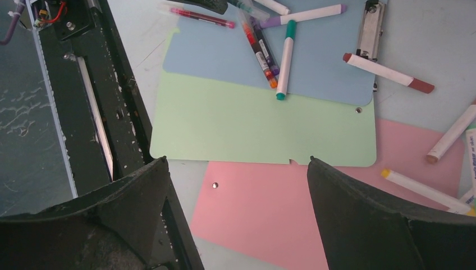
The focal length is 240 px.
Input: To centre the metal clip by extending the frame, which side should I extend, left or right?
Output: Right.
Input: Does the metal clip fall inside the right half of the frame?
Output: Yes.
